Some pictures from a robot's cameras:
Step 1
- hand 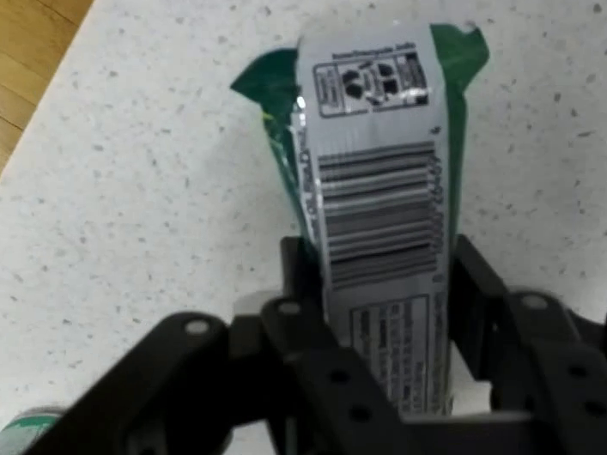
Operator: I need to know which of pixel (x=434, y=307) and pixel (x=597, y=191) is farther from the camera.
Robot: Pixel (x=597, y=191), by depth.
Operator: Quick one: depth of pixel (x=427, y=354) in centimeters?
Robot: Pixel (x=427, y=354) sits about 15.8 cm away.
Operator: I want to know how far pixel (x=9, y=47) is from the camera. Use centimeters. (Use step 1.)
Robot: About 104.1 cm.
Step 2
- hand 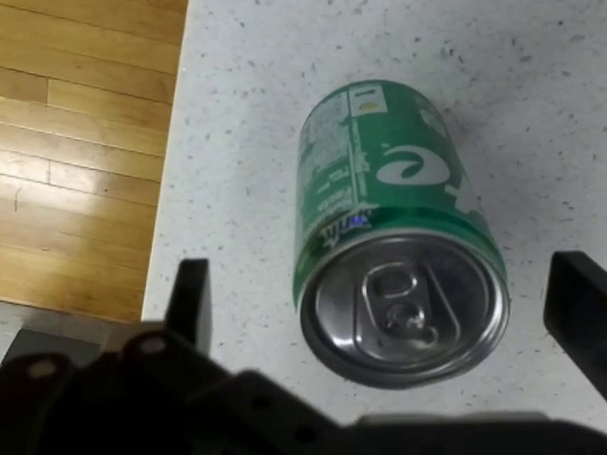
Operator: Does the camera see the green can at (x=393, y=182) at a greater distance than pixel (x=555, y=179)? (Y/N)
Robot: N
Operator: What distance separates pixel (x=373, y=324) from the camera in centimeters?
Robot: It's 16.6 cm away.
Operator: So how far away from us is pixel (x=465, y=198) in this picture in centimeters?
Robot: Roughly 17.1 cm.
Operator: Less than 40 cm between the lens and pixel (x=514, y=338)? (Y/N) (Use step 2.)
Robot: Y
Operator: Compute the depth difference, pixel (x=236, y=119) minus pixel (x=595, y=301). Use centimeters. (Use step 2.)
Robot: Around 10.5 cm, I think.
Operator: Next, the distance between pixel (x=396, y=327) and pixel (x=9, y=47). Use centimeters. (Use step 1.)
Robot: My estimate is 108.6 cm.
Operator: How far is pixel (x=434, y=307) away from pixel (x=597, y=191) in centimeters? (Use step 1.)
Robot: Just about 9.1 cm.
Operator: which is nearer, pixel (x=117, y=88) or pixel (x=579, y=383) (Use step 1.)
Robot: Pixel (x=579, y=383) is closer to the camera.
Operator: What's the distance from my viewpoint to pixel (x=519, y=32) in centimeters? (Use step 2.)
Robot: I'd estimate 22.8 cm.
